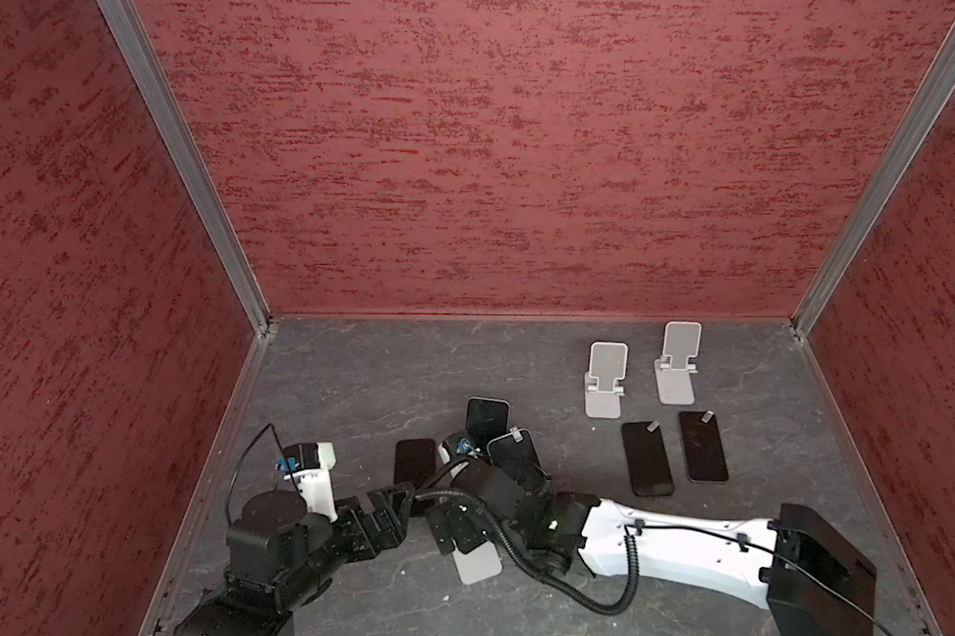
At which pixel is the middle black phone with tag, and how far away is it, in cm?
(650, 467), 100.3 cm
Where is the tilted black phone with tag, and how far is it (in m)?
(513, 454), 0.869 m
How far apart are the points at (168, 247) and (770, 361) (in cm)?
114.6
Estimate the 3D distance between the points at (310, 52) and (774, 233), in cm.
87.3
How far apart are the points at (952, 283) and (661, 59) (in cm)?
55.7
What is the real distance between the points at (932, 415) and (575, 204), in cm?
67.9
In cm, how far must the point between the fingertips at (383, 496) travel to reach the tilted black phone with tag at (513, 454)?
22.3
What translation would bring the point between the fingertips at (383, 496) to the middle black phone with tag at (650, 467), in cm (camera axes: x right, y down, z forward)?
41.2, 0.9, 27.6
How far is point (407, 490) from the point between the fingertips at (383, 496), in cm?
5.2
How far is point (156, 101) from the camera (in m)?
0.879
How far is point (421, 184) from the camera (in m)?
1.005
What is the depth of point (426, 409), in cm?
108.7
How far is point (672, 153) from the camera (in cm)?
96.1
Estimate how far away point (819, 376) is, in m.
1.209
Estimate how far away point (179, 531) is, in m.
0.978
